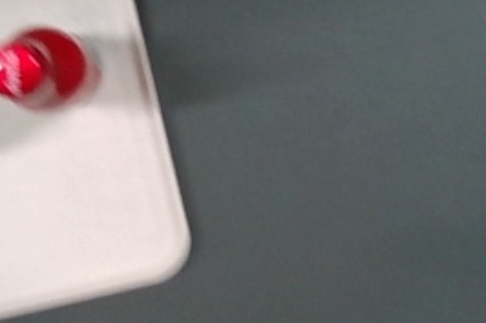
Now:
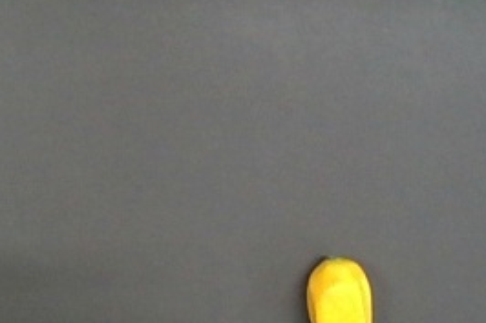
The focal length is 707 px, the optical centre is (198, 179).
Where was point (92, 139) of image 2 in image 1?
[451, 141]
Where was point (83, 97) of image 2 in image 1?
[433, 101]
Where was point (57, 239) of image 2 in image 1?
[435, 254]
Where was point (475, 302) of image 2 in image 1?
out of view
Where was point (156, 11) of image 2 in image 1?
out of view
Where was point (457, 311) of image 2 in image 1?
out of view
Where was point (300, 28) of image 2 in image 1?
out of view
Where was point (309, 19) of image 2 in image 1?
out of view
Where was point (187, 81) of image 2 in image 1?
out of view
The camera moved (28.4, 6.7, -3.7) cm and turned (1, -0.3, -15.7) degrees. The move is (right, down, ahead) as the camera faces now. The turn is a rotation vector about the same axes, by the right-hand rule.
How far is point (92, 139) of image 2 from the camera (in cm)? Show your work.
Same point in image 1: (451, 141)
Lens distortion: small
With the camera's turn undone = (451, 141) rotated by (-1, 0.3, 15.7) degrees = (454, 224)
Disparity in x = 454 - 92 = 362 px
Pixels from centre = 454 - 198 = 256 px
Depth = (focal length · move right - pixels from centre · move ahead) / disparity = (707 · 28.4 - 256 · (-3.7)) / 362 = (20078.8 - (-947.2)) / 362 = 21026 / 362 = 58.1 cm
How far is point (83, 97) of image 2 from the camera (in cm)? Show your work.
Same point in image 1: (433, 101)
Lens distortion: small
With the camera's turn undone = (433, 101) rotated by (-1, 0.3, 15.7) degrees = (448, 180)
Disparity in x = 448 - 83 = 365 px
Pixels from centre = 448 - 198 = 250 px
Depth = (focal length · move right - pixels from centre · move ahead) / disparity = (707 · 28.4 - 250 · (-3.7)) / 365 = (20078.8 - (-925)) / 365 = 21003.8 / 365 = 57.5 cm
